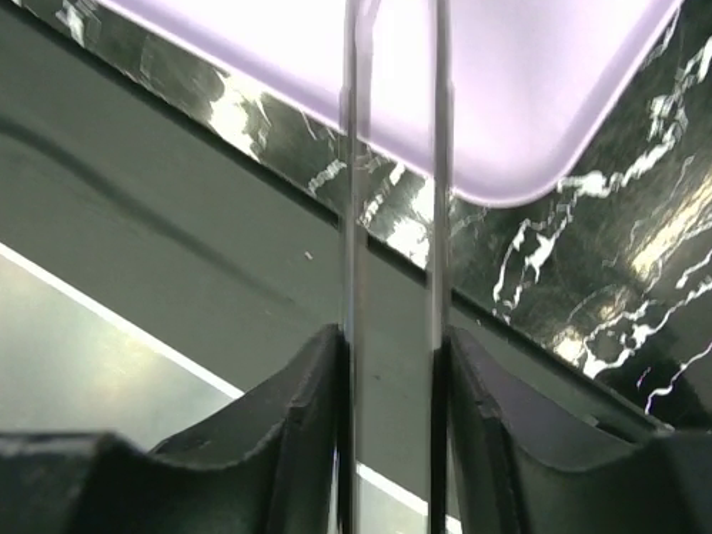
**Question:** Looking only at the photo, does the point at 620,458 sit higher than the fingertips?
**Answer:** No.

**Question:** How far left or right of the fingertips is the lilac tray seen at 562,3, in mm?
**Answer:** 67 mm right to line up with the lilac tray seen at 562,3.

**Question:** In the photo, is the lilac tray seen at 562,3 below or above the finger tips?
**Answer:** The lilac tray seen at 562,3 appears above the finger tips in the photo.

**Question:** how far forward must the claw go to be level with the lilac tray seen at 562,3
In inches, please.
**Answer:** That'd be 5.4 in.

